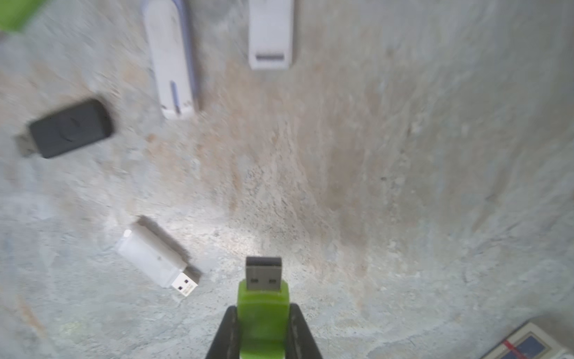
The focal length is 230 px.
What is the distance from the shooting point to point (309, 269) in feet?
0.47

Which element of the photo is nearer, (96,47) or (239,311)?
(239,311)

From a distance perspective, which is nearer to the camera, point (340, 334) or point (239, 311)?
point (239, 311)

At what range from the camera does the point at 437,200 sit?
0.14m

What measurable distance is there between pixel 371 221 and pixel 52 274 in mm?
200

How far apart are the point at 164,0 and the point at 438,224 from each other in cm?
17.4

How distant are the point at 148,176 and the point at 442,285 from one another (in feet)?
0.59

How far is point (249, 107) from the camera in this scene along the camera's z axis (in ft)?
0.40

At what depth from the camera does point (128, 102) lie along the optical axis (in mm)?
115

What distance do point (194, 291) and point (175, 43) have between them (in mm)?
130

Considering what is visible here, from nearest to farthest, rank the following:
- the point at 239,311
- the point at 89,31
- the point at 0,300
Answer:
the point at 239,311 < the point at 89,31 < the point at 0,300

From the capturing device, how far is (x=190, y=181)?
0.416 ft

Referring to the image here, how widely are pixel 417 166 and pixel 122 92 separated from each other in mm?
159

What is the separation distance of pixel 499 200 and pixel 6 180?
27.7 cm

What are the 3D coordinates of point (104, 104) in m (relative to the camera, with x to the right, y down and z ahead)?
(-0.097, -0.037, 0.115)

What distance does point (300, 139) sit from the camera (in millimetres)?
126

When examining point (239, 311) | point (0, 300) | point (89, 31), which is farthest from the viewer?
point (0, 300)

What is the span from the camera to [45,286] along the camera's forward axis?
0.14 m

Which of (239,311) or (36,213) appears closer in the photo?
(239,311)

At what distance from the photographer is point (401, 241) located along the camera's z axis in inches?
5.58

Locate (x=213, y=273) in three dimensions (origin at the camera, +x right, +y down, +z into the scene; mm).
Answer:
(-46, 54, 140)

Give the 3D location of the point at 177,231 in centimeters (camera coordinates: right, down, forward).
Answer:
(-6.6, 2.9, 13.3)

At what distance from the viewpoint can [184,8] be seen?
106 millimetres
